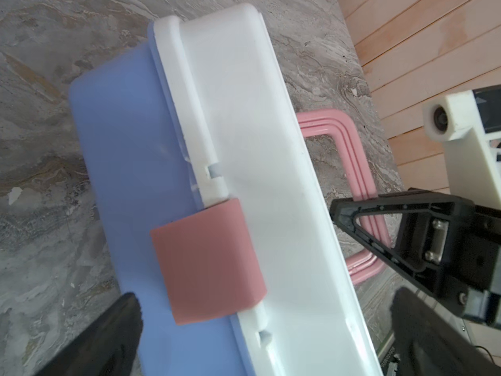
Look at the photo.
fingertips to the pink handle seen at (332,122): 0.053 meters to the right, then 0.013 meters up, then 0.132 meters forward
